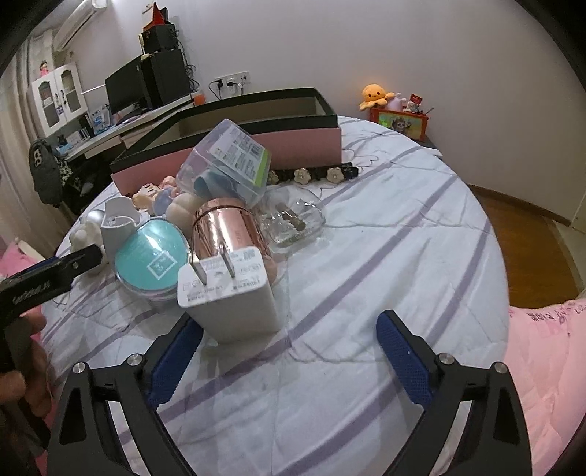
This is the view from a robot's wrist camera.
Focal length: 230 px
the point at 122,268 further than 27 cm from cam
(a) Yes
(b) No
b
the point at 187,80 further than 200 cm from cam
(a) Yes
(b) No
b
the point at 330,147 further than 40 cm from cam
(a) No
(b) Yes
a
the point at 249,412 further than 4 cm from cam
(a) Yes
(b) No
a
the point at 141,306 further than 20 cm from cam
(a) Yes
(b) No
b
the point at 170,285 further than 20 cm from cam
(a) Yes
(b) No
b
